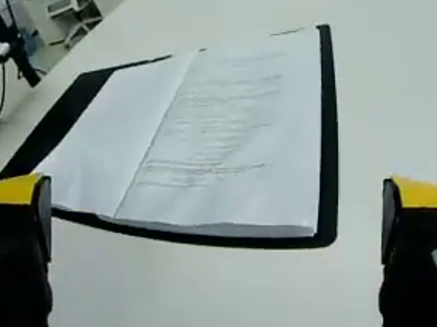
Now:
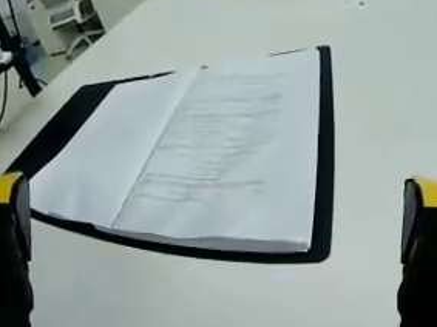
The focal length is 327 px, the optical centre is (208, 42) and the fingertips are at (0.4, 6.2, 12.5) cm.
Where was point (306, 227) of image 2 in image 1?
[311, 211]
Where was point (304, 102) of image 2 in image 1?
[306, 82]
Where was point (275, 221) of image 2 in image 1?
[280, 205]
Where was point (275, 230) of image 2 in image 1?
[280, 215]
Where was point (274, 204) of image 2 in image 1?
[278, 188]
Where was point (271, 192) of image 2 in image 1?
[274, 175]
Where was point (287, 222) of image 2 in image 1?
[292, 206]
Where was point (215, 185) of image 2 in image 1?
[218, 170]
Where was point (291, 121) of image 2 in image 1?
[293, 102]
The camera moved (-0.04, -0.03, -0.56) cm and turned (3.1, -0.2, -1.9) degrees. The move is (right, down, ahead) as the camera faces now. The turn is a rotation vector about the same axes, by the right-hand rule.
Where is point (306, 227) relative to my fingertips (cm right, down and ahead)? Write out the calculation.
Same point in image 1: (311, 211)
Lens distortion: too large to triangulate
Estimated depth ≈ 21.0 cm
Right of the camera ≈ 7.4 cm
Down from the camera ≈ 14.0 cm
Offset = (right, down, depth) − fingertips = (7.4, 14.0, 21.0) − (0.4, 6.2, 12.5) = (7.0, 7.8, 8.5) cm
Between the fingers? no
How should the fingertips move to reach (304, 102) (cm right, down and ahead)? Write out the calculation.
Same point in image 1: (306, 82)
Lens distortion: small
Corrected for the turn = (306, 82) rotated by (-3.1, 0.2, 1.9) degrees = (306, 103)
Disparity in x = 306 − 304 = 2 px, too small to triangulate
Estimated depth ≈ 35.4 cm
Right of the camera ≈ 10.9 cm
Down from the camera ≈ 6.8 cm
Offset = (right, down, depth) − fingertips = (10.9, 6.8, 35.4) − (0.4, 6.2, 12.5) = (10.5, 0.6, 22.9) cm
Between the fingers? no
